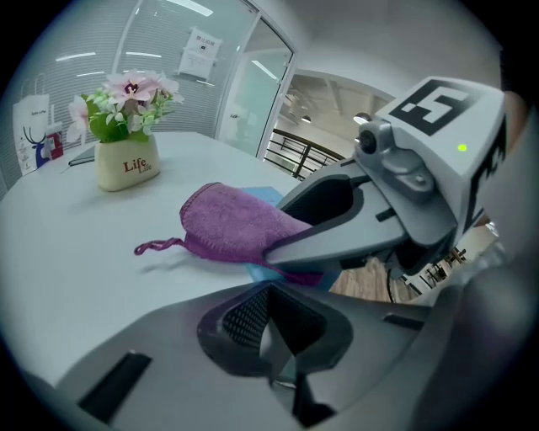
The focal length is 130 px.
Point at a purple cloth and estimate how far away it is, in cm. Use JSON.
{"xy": [229, 225], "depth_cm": 9.5}
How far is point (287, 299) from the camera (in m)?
0.064
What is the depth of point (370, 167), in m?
0.080
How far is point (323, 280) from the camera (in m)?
0.128
